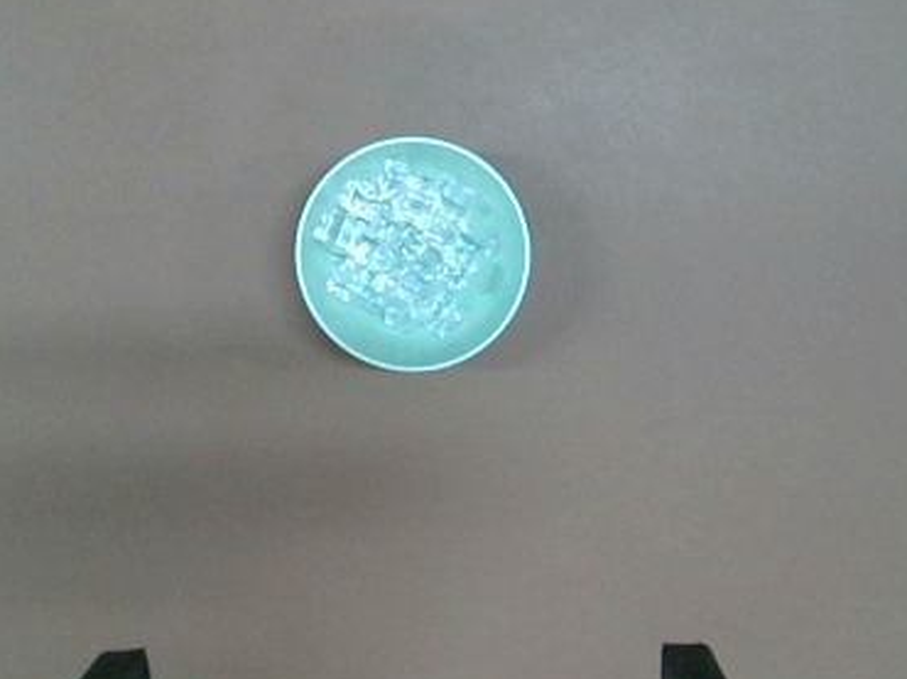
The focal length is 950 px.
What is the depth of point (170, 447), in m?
0.610
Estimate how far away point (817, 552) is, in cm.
63.1
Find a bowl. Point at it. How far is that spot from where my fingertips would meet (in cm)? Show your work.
Where the fingertips would meet: pixel (406, 670), depth ≈ 16.4 cm
Bowl: pixel (410, 236), depth ≈ 56.9 cm
Ahead = object depth − fingertip depth = 56.9 − 16.4 = 40.5 cm
Right of the fingertips ≈ -2.4 cm
Down from the fingertips ≈ -11.3 cm
Total distance = √(ahead² + right² + down²) = √(40.5² + (-2.4)² + (-11.3)²) = 42.1 cm
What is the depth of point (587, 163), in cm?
59.2
